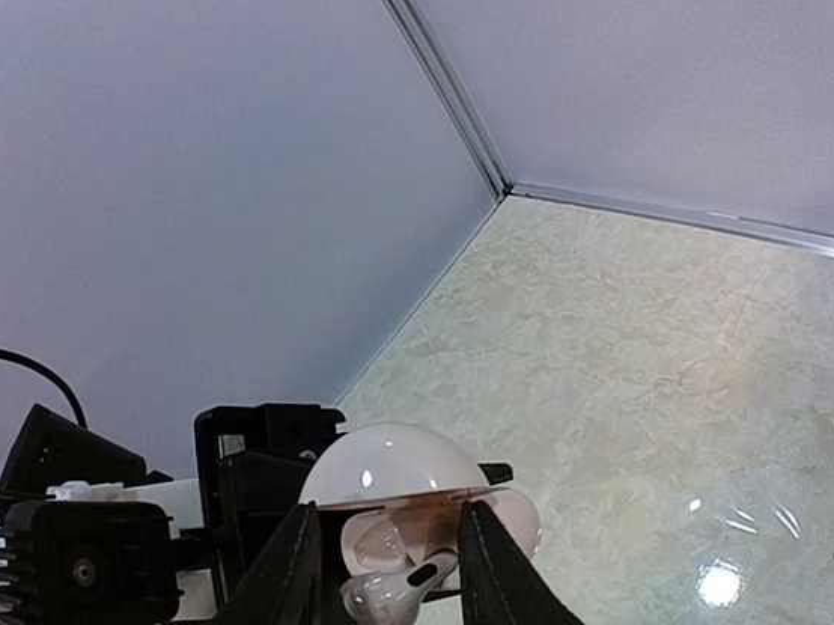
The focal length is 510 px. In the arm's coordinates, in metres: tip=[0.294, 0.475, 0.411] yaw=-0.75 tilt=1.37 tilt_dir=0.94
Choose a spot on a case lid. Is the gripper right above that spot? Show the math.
Case lid: at (396, 466)
Going straight down, the gripper lands at: (425, 547)
Gap right in the picture ~ 0.003 m
Gap up in the picture ~ 0.012 m
Picture right, in the arm's axes = (cos(yaw), sin(yaw)) = (cos(-0.75), sin(-0.75)) = (0.732, -0.682)
Picture up, in the arm's axes = (-sin(yaw), cos(yaw)) = (0.682, 0.732)
Move = gap right * picture right + gap up * picture up = 0.003 * (0.732, -0.682) + 0.012 * (0.682, 0.732) = (0.010, 0.007) m
New position = tip + move = (0.294, 0.475) + (0.010, 0.007) = (0.304, 0.482) m
Length of the move = sqrt(0.010**2 + 0.007**2) = 0.012 m
Lined up (within 0.02 m)? 0.012 < 0.02, so yes
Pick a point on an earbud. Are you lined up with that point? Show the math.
Earbud: at (396, 598)
Going straight down, the gripper lands at: (425, 547)
Gap right in the picture ~ -0.007 m
Gap up in the picture ~ -0.012 m
Picture right, in the arm's axes = (cos(yaw), sin(yaw)) = (cos(-0.75), sin(-0.75)) = (0.732, -0.682)
Picture up, in the arm's axes = (-sin(yaw), cos(yaw)) = (0.682, 0.732)
Move = gap right * picture right + gap up * picture up = -0.007 * (0.732, -0.682) + (-0.012) * (0.682, 0.732) = (-0.013, -0.004) m
New position = tip + move = (0.294, 0.475) + (-0.013, -0.004) = (0.281, 0.471) m
Length of the move = sqrt((-0.013)**2 + (-0.004)**2) = 0.014 m
Lined up (within 0.02 m)? 0.014 < 0.02, so yes
